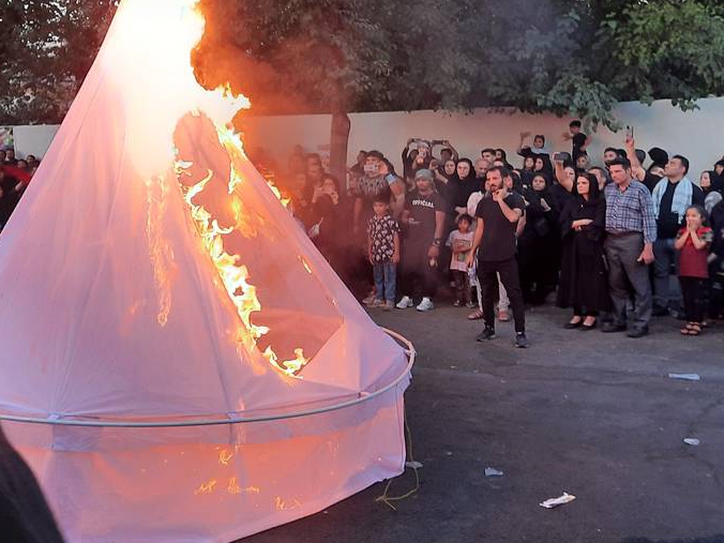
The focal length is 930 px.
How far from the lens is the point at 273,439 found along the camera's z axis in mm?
5011

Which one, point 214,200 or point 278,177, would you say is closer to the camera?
point 214,200

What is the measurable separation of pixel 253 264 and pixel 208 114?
98 cm

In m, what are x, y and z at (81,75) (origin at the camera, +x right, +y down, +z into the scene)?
(-5.27, -3.69, 16.96)

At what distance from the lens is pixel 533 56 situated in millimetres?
16371

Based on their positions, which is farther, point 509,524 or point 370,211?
point 370,211

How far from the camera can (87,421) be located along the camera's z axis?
4719 mm

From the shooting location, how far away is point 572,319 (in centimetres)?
1079

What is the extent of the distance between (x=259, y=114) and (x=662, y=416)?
14564 mm

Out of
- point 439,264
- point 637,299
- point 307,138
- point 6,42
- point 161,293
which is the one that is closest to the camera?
point 161,293

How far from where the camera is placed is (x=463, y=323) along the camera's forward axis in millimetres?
10925

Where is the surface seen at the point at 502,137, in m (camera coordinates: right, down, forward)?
(2.79, -2.68, 18.72)

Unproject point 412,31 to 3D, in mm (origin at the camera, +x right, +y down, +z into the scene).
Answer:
(859, -4080, 15729)

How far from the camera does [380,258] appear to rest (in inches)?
462

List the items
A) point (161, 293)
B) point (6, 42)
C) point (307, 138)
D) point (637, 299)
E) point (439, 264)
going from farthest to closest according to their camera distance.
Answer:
point (307, 138) → point (6, 42) → point (439, 264) → point (637, 299) → point (161, 293)

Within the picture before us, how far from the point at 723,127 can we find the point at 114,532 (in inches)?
589

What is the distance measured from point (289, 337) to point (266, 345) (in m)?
0.16

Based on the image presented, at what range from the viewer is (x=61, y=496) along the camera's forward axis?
4.82 metres

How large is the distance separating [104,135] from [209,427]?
6.13ft

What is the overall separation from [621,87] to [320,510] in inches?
520

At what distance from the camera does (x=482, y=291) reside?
33.0ft

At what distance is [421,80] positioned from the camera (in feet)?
55.6

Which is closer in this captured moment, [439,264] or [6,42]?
[439,264]
